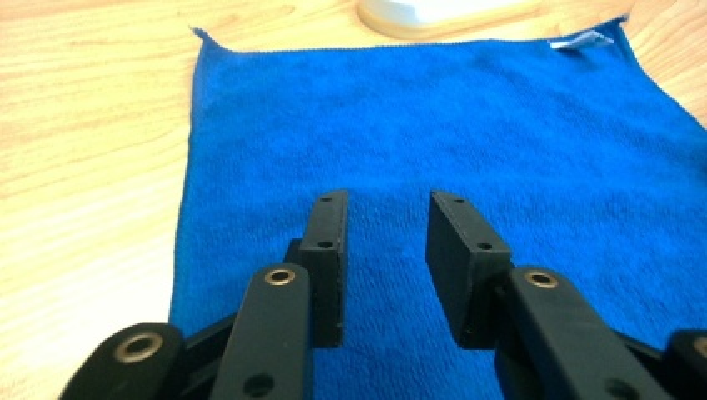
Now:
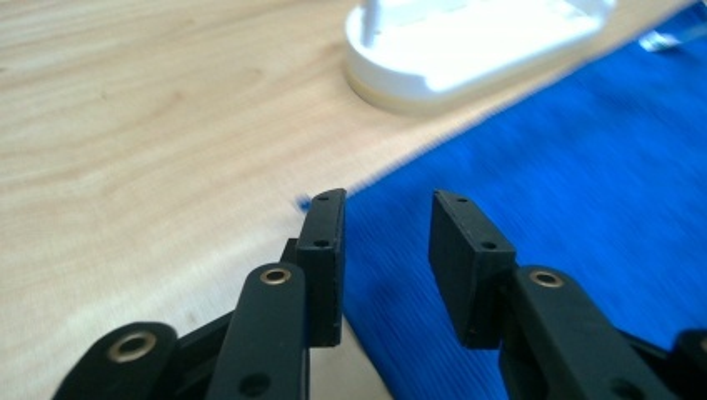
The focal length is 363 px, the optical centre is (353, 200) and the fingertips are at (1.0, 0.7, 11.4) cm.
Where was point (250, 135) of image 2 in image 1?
[290, 44]
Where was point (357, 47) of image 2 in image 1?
out of view
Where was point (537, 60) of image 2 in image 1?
[499, 11]
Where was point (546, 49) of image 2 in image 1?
[504, 2]
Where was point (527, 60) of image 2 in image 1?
[490, 9]
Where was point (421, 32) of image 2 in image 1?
out of view
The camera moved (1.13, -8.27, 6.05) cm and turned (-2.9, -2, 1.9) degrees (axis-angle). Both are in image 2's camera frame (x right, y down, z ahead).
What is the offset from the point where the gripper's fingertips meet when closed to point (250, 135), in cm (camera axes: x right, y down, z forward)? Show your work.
Match in image 1: (290, 44)
Lens distortion: small
Without the rotation = (290, 44) rotated by (2.9, 2, -1.9) degrees = (296, 25)
Parallax in y = 25 - 135 = -110 px
Pixels from centre = 25 - 200 = -175 px
Depth = (focal length * move down - pixels from centre * move ahead) / parallax = (363 * (-8.27) - (-175) * 6.05) / (-110) = (-3002.01 - (-1058.75)) / (-110) = -1943.26 / (-110) = 17.7 cm
Right of the camera = (x - centre x) * depth / focal length = (250 - 353) * 17.7 / 363 = -5.0 cm
Down from the camera = (y - centre y) * depth / focal length = (135 - 200) * 17.7 / 363 = -3.2 cm
Offset = (right, down, depth) - fingertips = (-5.0, -3.2, 17.7) - (1.0, 0.7, 11.4) = (-6.0, -3.9, 6.3) cm
If I closed now, would that point be between the fingertips? no
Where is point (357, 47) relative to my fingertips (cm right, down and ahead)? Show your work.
Match in image 1: out of view, so can't triangulate
Estimated depth ~ 17.2 cm
Right of the camera = (x - centre x) * depth / focal length = (357 - 353) * 17.2 / 363 = 0.2 cm
Down from the camera = (y - centre y) * depth / focal length = (47 - 200) * 17.2 / 363 = -7.2 cm
Offset = (right, down, depth) - fingertips = (0.2, -7.2, 17.2) - (1.0, 0.7, 11.4) = (-0.8, -7.9, 5.8) cm
If I closed now, would that point be between the fingertips? no
